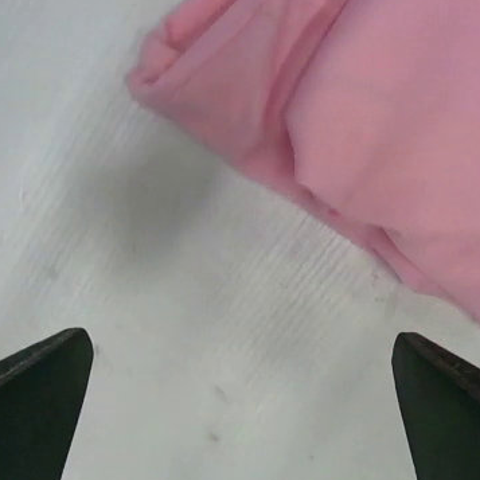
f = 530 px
Query: Compared with the jaws, is the pink cloth seen at (449, 104) on the left or the right?
Result: right
Query: Robot self-check: advance 6 cm in gripper direction; still short of the pink cloth seen at (449, 104)? Answer yes or no.
Result: yes
